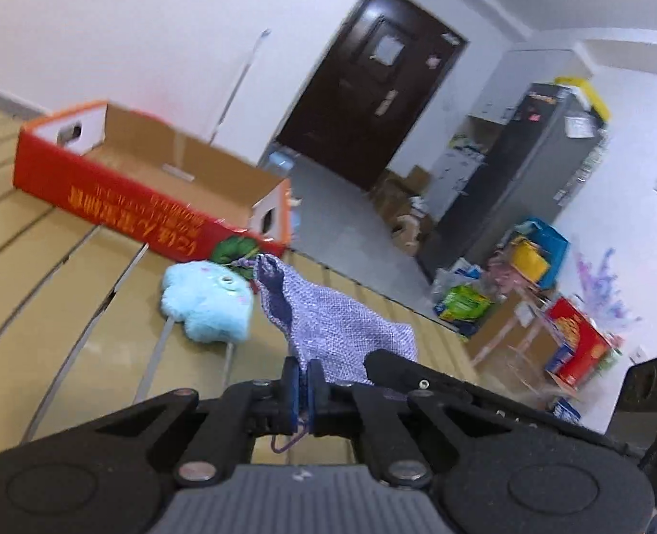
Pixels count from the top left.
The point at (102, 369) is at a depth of 213 millimeters.
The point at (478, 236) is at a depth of 2312 millimeters.
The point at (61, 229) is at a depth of 289 millimeters.
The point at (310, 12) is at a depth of 1229 millimeters.
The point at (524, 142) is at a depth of 2152 millimeters.
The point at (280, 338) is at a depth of 364 millimeters.
